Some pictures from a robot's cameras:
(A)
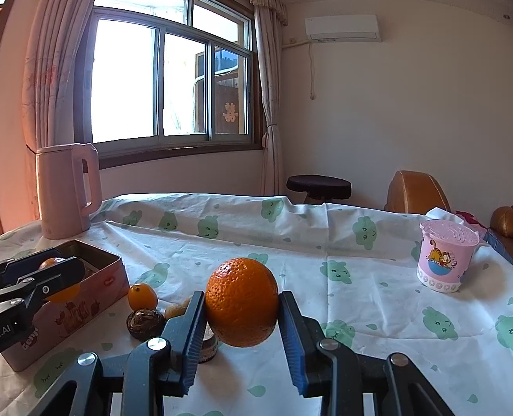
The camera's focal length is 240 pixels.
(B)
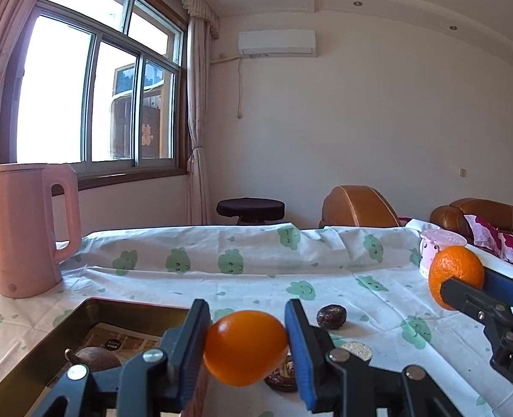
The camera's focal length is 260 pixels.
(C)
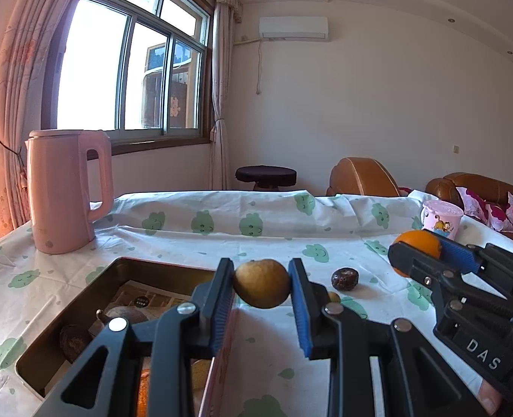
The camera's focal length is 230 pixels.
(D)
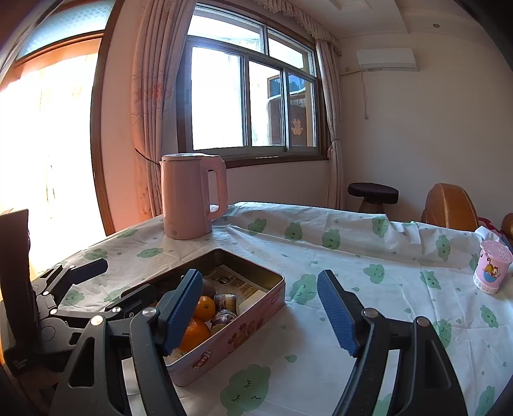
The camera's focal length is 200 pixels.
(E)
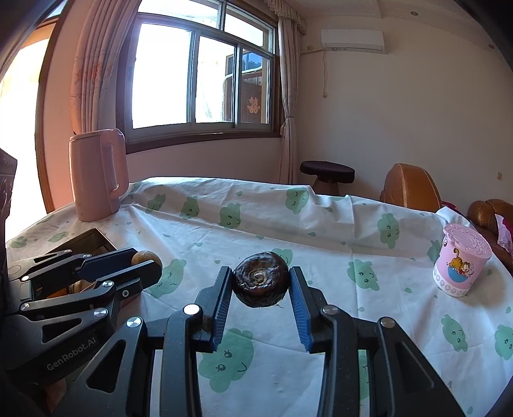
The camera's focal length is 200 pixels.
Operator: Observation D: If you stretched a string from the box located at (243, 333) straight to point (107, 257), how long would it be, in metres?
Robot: approx. 0.380 metres
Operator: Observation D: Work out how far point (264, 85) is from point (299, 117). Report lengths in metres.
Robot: approx. 0.598 metres
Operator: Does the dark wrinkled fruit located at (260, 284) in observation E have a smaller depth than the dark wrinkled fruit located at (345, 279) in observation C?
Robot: yes
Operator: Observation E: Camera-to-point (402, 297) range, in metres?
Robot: approx. 0.191 metres
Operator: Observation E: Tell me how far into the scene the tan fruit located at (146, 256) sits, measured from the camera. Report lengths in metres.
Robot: approx. 0.135 metres
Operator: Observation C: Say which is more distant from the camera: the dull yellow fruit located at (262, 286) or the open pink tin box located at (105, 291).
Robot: the open pink tin box
